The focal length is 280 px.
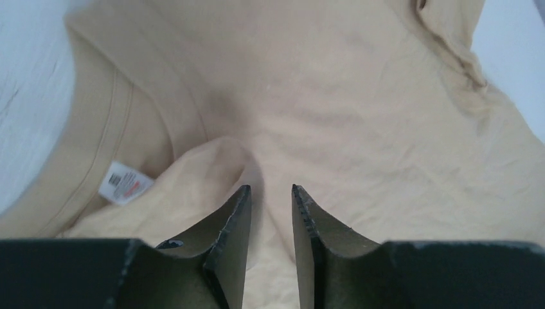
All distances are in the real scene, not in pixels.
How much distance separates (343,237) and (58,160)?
0.607 feet

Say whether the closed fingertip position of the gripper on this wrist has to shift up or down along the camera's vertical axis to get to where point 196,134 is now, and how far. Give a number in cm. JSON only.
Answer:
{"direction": "up", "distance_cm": 3.6}

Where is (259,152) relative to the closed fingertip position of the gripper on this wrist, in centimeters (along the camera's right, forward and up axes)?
(-1.0, 7.4, 2.4)

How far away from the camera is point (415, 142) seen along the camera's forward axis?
0.910 ft

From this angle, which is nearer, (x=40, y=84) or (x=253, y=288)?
(x=40, y=84)

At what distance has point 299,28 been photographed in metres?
0.199

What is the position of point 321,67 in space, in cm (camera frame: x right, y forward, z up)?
(3.7, 21.5, 7.1)

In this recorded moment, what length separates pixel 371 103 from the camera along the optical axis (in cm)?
24.3

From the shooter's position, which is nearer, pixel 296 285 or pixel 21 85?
pixel 21 85

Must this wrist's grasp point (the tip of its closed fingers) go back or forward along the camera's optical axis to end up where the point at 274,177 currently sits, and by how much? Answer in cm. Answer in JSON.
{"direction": "forward", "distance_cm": 8.6}

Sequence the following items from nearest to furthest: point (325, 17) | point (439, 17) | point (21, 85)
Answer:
point (21, 85), point (325, 17), point (439, 17)

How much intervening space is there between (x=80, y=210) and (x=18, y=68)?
0.307 ft

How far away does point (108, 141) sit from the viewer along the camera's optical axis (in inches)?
7.19

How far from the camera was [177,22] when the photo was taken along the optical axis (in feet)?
0.567

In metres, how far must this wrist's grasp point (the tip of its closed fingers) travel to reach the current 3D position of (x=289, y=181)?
0.093

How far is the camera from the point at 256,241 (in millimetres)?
249

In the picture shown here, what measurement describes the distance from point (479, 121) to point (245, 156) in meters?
0.267

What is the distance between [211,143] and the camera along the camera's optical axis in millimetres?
187

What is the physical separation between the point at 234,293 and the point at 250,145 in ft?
0.464

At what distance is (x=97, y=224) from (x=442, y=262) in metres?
0.212

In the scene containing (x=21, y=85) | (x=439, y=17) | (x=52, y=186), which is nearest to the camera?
(x=21, y=85)

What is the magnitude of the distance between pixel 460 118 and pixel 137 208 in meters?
0.312

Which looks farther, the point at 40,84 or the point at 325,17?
the point at 325,17

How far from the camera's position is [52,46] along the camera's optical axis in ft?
0.515

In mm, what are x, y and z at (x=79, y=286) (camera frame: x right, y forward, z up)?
(-21, 30, -14)

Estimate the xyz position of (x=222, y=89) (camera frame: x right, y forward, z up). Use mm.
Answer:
(-36, 196, 49)

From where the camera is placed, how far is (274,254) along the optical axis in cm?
26.3
